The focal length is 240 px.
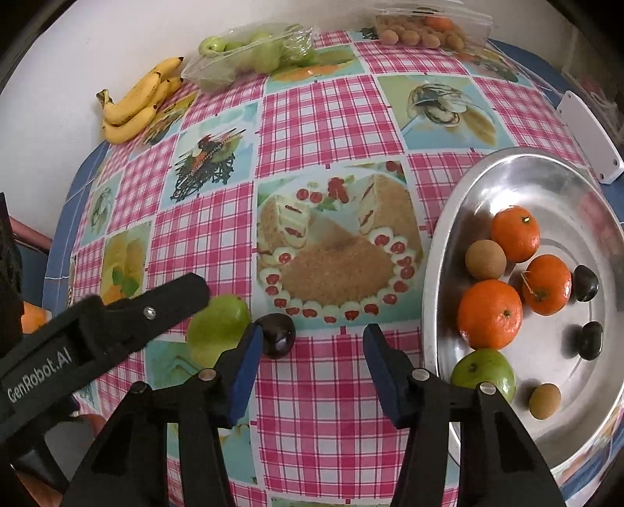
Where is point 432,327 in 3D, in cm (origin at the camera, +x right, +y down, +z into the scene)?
(5.8, 2.8, 10.1)

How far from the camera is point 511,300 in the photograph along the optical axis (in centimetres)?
9.1

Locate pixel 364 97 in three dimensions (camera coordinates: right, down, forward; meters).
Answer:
(0.052, -0.166, 0.186)

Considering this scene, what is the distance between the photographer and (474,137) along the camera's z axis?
149mm

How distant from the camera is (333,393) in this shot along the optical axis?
13.4 cm

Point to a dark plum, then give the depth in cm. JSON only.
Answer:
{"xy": [278, 335], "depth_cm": 13.4}

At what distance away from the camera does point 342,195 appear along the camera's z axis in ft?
0.54

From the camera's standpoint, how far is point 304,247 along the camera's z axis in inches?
6.42

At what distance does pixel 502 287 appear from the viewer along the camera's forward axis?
9.6cm

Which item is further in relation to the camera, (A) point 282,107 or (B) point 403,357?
(A) point 282,107

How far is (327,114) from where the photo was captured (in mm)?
190

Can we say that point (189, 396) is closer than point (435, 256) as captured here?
Yes

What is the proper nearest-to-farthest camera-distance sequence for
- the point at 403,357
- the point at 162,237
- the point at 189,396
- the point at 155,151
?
the point at 189,396, the point at 403,357, the point at 162,237, the point at 155,151

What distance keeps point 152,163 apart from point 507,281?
399 millimetres

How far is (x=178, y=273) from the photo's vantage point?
188 mm

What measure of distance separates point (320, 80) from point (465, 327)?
0.27 metres

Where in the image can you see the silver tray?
(518, 167)

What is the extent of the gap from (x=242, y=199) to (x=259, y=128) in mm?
85

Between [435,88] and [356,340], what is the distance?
253 mm

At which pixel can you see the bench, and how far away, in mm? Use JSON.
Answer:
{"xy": [320, 129], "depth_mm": 187}
